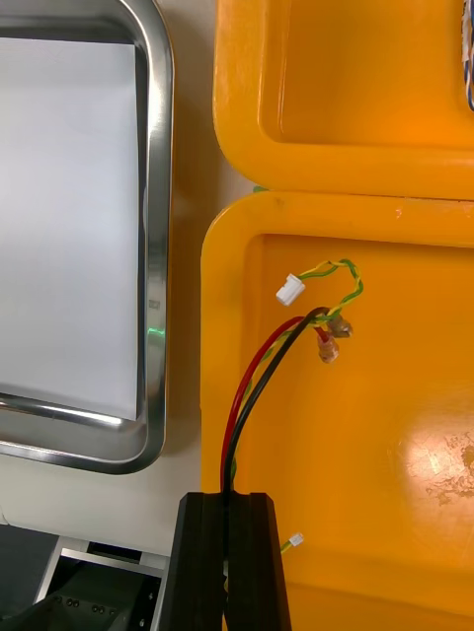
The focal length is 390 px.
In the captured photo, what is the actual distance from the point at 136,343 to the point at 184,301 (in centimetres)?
4.1

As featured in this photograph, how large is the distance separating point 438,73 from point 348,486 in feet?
0.77

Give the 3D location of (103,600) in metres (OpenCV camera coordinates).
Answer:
(-0.166, 0.378, 0.509)

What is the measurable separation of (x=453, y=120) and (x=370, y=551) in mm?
270

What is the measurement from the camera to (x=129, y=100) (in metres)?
0.19

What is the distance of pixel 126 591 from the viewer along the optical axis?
1.755 feet

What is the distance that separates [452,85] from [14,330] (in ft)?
0.90

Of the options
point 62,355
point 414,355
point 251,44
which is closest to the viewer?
point 251,44

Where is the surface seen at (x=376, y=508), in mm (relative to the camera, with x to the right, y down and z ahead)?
(98, 128, 255)

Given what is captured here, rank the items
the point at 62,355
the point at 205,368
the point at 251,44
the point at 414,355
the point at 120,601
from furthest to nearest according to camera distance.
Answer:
the point at 120,601, the point at 62,355, the point at 414,355, the point at 205,368, the point at 251,44

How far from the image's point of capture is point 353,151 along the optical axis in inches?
5.02

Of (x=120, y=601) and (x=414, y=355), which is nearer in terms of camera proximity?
(x=414, y=355)

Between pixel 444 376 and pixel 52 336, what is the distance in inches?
9.26

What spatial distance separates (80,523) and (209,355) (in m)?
0.24

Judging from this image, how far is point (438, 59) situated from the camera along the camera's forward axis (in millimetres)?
168

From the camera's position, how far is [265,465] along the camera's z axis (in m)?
0.26

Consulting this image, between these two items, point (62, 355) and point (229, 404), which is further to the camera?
point (62, 355)

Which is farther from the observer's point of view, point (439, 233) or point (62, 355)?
point (62, 355)

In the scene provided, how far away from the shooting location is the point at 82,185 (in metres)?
0.21

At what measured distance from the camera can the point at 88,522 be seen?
12.17 inches

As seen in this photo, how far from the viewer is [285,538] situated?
0.28m

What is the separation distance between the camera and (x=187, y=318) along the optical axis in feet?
0.76

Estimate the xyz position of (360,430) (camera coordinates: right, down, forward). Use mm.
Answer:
(81, 70, 237)
